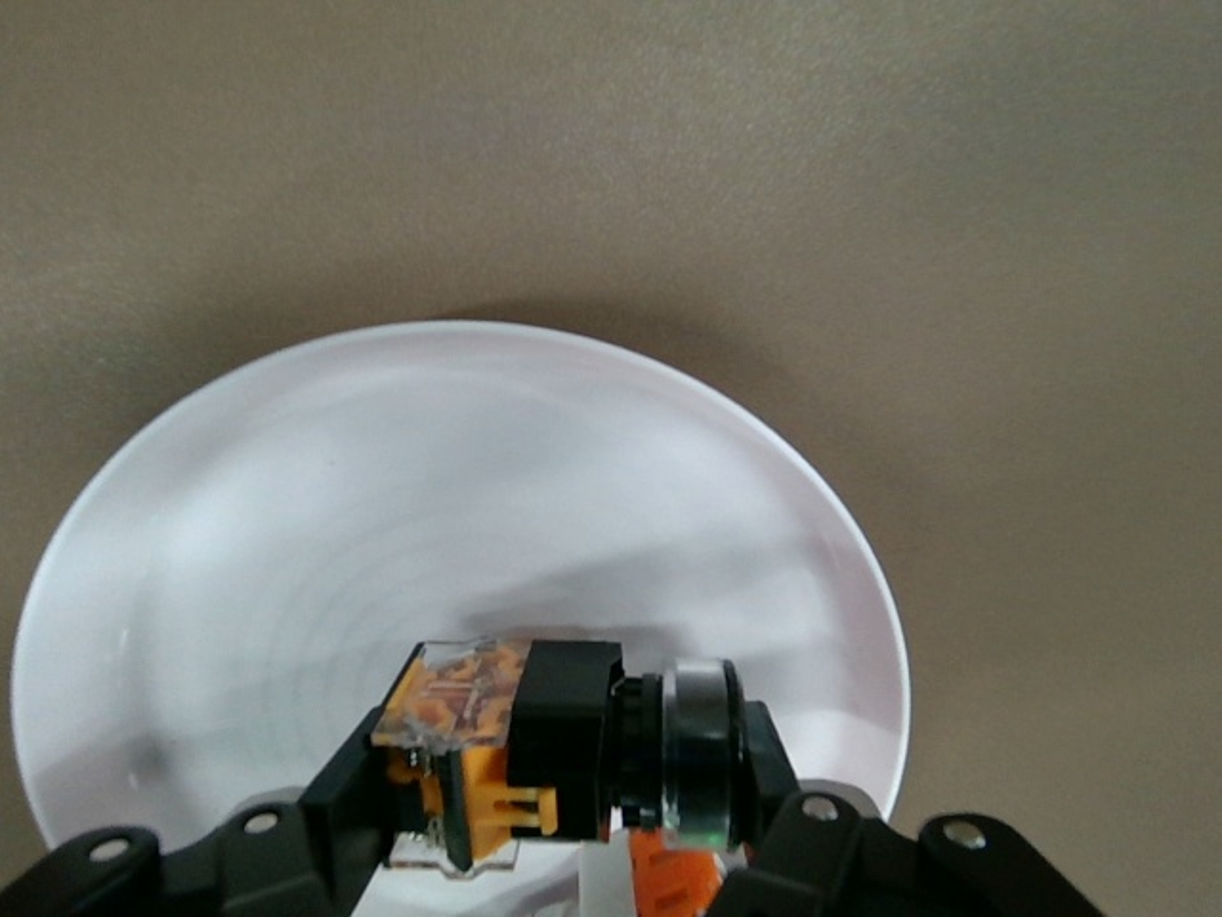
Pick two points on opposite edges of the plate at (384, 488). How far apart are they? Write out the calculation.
True span: about 16.1 cm
Opposite edges: (26, 598), (873, 557)
Apparent span = sqrt((873 - 26)^2 + (598 - 557)^2) = 848 px
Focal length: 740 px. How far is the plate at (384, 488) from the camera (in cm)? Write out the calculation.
Depth = focal length * true span / apparent span = 740 * 16.1 / 848 = 14.0 cm
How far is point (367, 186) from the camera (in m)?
0.140
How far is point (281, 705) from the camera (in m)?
0.167
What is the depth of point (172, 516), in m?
0.149
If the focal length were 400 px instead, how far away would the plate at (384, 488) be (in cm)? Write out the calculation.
Depth = focal length * true span / apparent span = 400 * 16.1 / 848 = 7.6 cm
